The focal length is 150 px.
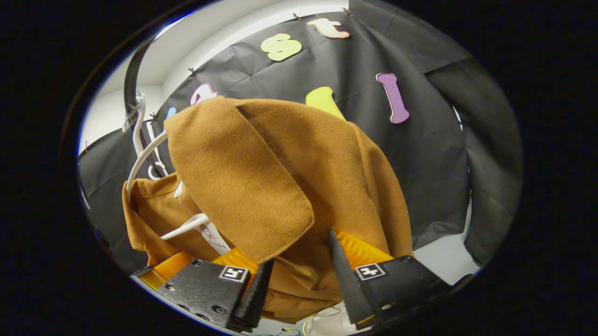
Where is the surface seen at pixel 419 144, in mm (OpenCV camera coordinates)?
(621, -160, 586)

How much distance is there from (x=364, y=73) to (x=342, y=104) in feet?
0.808

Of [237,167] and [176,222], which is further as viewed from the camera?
[176,222]

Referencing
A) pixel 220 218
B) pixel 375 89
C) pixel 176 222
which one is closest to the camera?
pixel 220 218

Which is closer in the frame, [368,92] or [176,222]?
[176,222]

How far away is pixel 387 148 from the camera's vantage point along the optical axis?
0.615m

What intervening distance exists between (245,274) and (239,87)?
82.1 cm

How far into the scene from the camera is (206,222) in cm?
10.4

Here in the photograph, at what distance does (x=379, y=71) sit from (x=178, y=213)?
90.6 cm

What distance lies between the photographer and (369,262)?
0.069 m

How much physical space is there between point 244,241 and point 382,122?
725 mm

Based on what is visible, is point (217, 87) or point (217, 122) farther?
point (217, 87)

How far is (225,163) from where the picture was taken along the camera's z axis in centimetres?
7.5

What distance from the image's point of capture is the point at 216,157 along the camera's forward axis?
7.3 cm

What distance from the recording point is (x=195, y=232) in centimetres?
11.6

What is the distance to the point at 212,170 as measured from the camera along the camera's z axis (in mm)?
72

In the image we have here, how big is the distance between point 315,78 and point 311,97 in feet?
0.409

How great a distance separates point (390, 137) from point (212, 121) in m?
0.726

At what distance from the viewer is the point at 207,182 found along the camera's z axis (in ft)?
0.232

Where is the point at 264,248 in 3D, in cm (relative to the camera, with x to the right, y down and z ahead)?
(-2.0, 4.8, 7.1)

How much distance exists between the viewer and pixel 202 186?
0.228 ft

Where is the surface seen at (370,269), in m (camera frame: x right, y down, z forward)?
(0.037, 0.058, 0.056)

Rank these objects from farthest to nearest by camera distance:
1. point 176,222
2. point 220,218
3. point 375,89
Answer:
point 375,89 > point 176,222 > point 220,218
